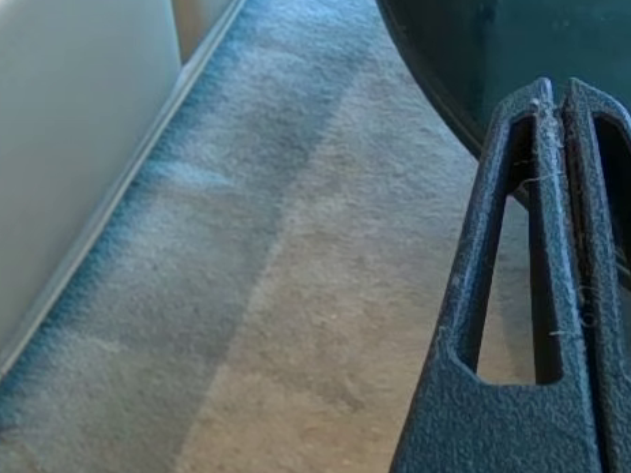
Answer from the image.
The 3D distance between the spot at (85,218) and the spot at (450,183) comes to 0.414 m.
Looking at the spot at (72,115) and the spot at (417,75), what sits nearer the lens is the spot at (417,75).
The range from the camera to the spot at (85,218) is 0.869 m.
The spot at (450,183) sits 1.059 m from the camera.
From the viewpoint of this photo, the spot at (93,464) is 0.901 m away.
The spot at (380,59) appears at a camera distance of 1.202 m.
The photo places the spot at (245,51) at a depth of 1.240 m.
